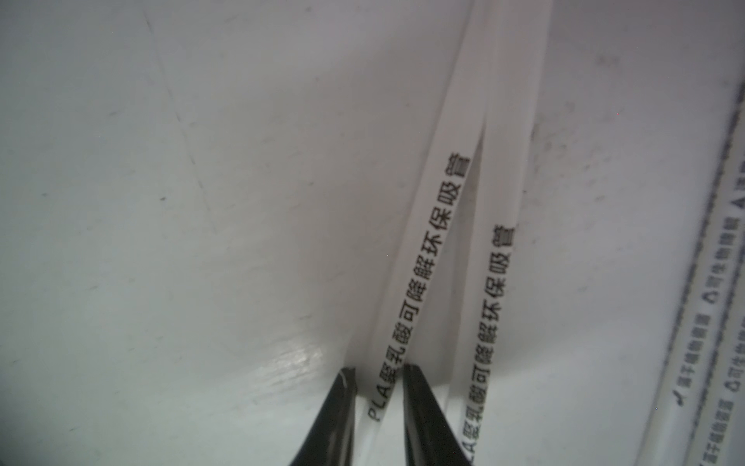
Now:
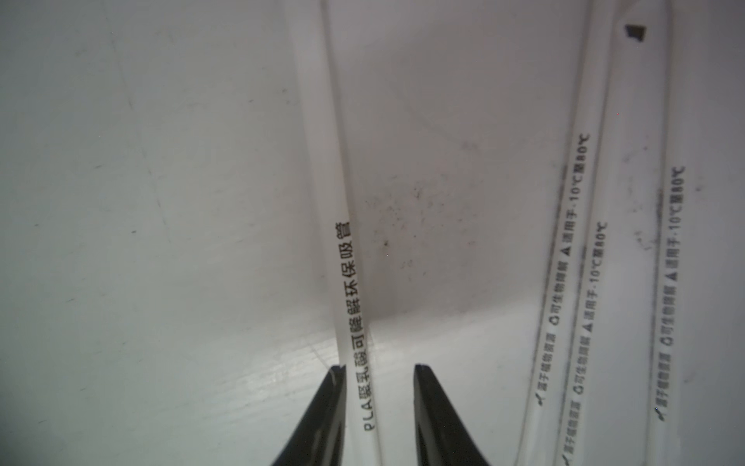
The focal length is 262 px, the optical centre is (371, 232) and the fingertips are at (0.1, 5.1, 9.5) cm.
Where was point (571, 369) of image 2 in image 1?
[721, 361]
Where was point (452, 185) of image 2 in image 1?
[580, 118]
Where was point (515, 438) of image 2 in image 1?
[635, 443]
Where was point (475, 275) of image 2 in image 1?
[601, 241]
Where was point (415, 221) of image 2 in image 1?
[527, 171]
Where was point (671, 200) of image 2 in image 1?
out of view
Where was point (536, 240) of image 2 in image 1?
[689, 191]
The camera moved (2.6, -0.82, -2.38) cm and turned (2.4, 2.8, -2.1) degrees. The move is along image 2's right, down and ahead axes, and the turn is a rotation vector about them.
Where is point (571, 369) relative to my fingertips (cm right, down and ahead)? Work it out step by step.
Same point in image 1: (721, 361)
Lens distortion: small
Corrected for the turn = (721, 361) rotated by (-2.4, -2.8, 2.1) degrees = (690, 379)
Parallax in x = 690 - 571 = 119 px
Pixels from centre = 690 - 371 = 319 px
Depth = (focal length * move right - pixels from centre * move ahead) / parallax = (262 * 2.6 - 319 * (-2.38)) / 119 = (681.2 - (-759.22)) / 119 = 1440.42 / 119 = 12.1 cm
Right of the camera ~ 9.3 cm
Down from the camera ~ 6.0 cm
From the fingertips = (right, down, depth) - fingertips = (9.3, 6.0, 12.1) - (0.1, 5.1, 9.5) = (9.2, 0.9, 2.6) cm
Would closing now pinch that exact spot? no
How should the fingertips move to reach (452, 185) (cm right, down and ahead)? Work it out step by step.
Same point in image 1: (580, 118)
Lens distortion: small
Corrected for the turn = (580, 118) rotated by (-2.4, -2.8, 2.1) degrees = (560, 142)
Parallax in x = 560 - 452 = 108 px
Pixels from centre = 560 - 371 = 189 px
Depth = (focal length * move right - pixels from centre * move ahead) / parallax = (262 * 2.6 - 189 * (-2.38)) / 108 = (681.2 - (-449.82)) / 108 = 1131.02 / 108 = 10.5 cm
Right of the camera ~ 3.2 cm
Down from the camera ~ -1.7 cm
From the fingertips = (right, down, depth) - fingertips = (3.2, -1.7, 10.5) - (0.1, 5.1, 9.5) = (3.1, -6.8, 1.0) cm
Would closing now pinch that exact spot? no
